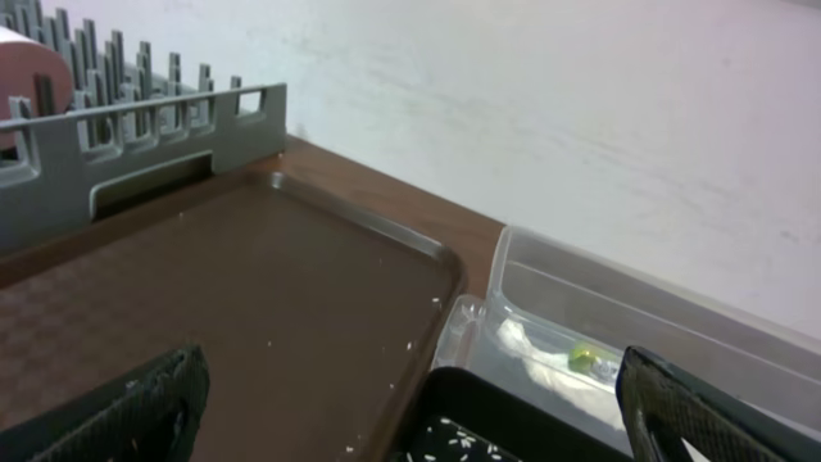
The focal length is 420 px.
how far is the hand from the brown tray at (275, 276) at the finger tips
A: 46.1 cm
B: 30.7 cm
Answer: B
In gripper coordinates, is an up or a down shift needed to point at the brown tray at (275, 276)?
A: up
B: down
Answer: B
